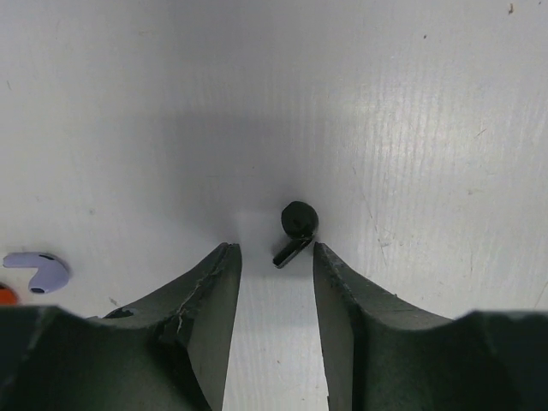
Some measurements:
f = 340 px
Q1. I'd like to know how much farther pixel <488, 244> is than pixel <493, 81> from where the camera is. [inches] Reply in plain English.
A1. Compared with pixel <493, 81>, pixel <488, 244> is farther from the lens by 0.8 inches.

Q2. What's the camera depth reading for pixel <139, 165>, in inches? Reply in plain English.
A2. Pixel <139, 165> is at a depth of 5.7 inches.

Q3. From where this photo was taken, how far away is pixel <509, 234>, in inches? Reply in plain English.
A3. The z-distance from the camera to pixel <509, 234> is 5.6 inches.

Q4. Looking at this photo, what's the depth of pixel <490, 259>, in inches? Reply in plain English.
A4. The camera sees pixel <490, 259> at a depth of 5.8 inches.

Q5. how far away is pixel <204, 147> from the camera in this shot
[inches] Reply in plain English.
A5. Pixel <204, 147> sits 5.5 inches from the camera.

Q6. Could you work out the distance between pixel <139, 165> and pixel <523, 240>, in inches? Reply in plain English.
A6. Measured point to point, pixel <139, 165> and pixel <523, 240> are 6.7 inches apart.

